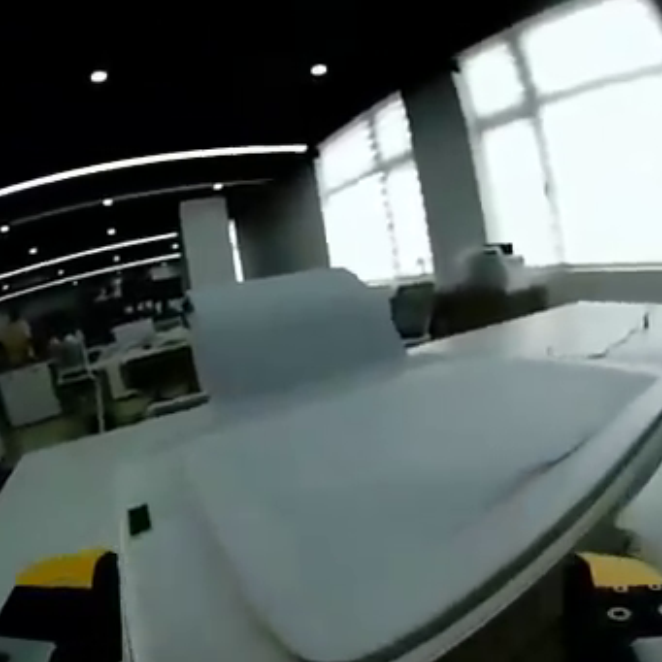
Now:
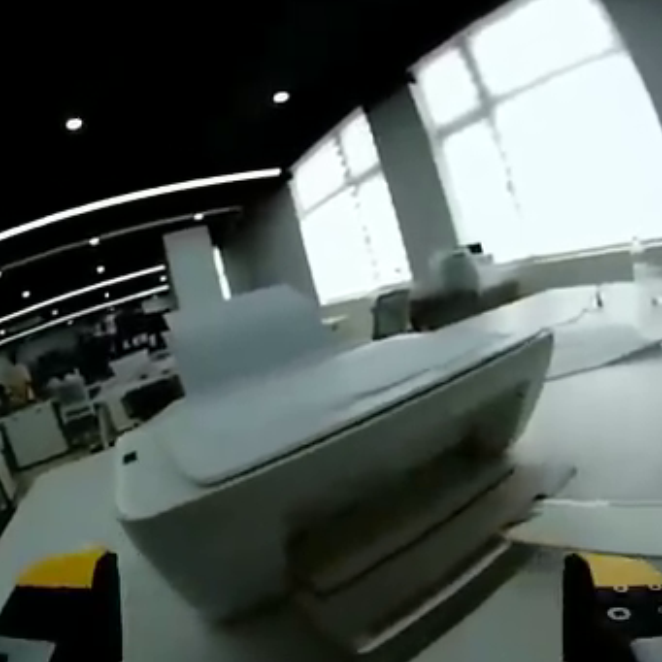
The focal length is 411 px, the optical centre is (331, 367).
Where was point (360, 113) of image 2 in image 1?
[397, 97]
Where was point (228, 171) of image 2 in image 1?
[251, 143]
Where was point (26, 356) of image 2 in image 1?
[28, 312]
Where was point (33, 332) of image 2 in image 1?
[37, 290]
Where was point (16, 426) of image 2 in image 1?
[10, 385]
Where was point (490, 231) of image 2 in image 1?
[522, 233]
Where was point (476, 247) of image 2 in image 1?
[507, 247]
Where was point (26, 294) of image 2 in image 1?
[32, 250]
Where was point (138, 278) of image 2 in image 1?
[149, 244]
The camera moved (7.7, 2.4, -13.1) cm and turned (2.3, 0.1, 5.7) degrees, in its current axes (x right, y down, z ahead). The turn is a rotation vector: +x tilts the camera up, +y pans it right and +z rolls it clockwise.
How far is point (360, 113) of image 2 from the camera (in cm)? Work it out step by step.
In image 1: (397, 97)
Lens distortion: too large to triangulate
Depth by eye ≈ 335.7 cm
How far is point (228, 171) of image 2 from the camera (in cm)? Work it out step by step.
In image 1: (251, 143)
Lens distortion: too large to triangulate
Depth by eye ≈ 423.2 cm
